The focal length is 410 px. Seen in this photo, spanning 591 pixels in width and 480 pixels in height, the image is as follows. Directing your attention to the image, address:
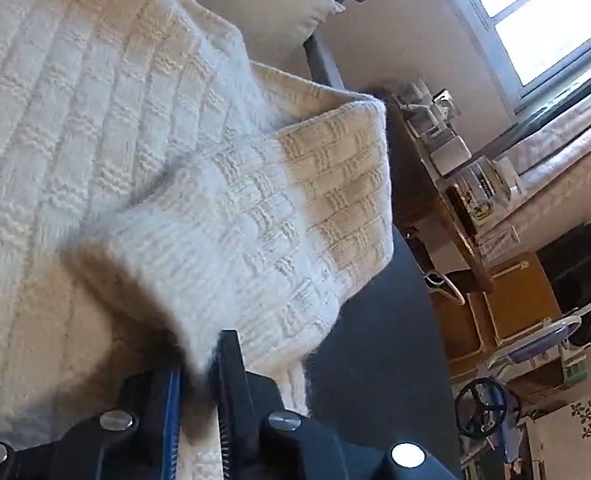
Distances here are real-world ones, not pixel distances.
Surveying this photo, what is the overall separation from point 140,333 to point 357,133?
198 mm

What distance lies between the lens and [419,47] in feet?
3.718

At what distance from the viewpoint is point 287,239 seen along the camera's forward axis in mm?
190

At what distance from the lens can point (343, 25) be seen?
42.25 inches

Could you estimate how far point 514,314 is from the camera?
172.9cm

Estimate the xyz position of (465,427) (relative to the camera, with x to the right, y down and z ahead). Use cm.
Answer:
(60.1, 60.8, 116.5)

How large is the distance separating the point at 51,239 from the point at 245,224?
0.080m

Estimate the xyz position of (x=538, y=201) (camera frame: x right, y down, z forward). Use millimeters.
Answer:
(887, -127, 1262)

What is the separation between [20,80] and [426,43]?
1.272m

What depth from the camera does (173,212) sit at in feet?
0.426

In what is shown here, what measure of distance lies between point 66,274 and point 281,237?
0.103m

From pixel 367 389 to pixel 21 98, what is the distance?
231 millimetres

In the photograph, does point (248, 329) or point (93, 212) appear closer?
point (93, 212)

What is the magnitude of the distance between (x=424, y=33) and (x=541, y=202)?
0.702m

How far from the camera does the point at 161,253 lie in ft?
0.372

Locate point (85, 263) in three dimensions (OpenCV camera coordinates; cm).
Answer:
(-5.8, 0.7, 10.3)

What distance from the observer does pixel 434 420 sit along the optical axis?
321mm

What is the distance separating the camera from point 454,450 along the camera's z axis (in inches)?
13.89

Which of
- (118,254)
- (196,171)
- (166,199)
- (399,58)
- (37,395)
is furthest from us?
(399,58)

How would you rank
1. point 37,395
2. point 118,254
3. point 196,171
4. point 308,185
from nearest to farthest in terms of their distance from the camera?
point 37,395 → point 118,254 → point 196,171 → point 308,185

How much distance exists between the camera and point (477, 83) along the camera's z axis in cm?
123.7

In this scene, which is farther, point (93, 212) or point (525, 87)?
point (525, 87)

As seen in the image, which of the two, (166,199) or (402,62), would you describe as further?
(402,62)
